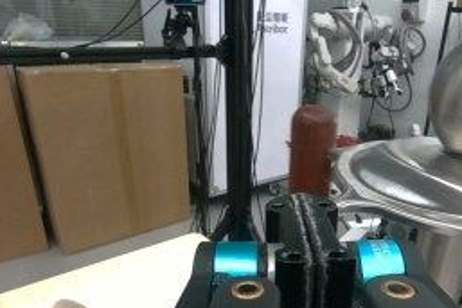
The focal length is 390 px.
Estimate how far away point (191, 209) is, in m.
2.462
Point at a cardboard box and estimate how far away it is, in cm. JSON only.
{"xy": [105, 110], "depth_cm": 189.0}
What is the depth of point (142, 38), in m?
2.370
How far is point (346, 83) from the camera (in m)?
2.942
